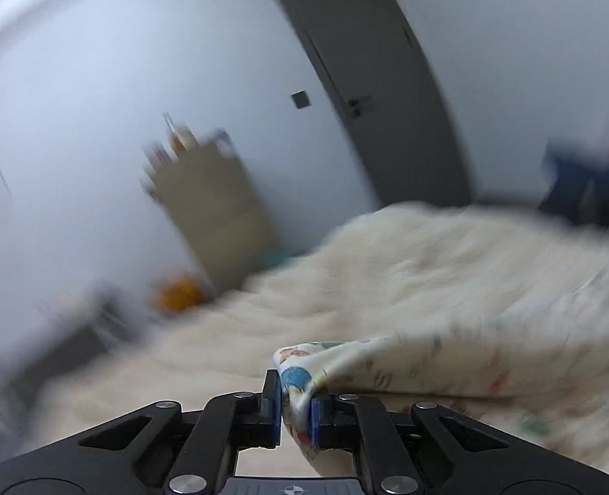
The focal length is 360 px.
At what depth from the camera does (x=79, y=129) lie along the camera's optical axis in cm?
163.1

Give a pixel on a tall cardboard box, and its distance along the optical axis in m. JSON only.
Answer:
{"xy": [215, 207], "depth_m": 1.489}

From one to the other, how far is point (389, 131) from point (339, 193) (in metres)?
0.57

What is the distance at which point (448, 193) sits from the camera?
2.42 meters

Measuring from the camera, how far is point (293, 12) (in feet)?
6.40

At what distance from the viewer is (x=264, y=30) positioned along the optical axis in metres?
1.91

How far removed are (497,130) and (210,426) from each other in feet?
8.36

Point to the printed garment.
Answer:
(425,364)

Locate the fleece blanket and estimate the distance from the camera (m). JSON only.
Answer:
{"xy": [400, 264], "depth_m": 0.582}

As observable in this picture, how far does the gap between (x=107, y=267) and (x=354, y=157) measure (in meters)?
1.59

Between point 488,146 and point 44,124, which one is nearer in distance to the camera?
point 44,124

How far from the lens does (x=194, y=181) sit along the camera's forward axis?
4.758 ft

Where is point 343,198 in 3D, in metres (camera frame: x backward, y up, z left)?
(-2.176, 0.302, -0.237)

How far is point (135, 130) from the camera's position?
68.60 inches

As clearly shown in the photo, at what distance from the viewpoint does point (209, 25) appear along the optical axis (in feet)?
5.90

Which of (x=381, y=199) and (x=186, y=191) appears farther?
(x=381, y=199)

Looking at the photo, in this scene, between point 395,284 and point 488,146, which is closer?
point 395,284

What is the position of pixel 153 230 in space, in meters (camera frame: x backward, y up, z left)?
(-1.821, 0.108, 0.813)

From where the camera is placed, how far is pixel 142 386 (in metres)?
0.83

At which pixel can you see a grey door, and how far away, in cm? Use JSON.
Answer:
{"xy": [367, 79], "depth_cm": 216.8}

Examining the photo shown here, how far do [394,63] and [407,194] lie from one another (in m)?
0.94
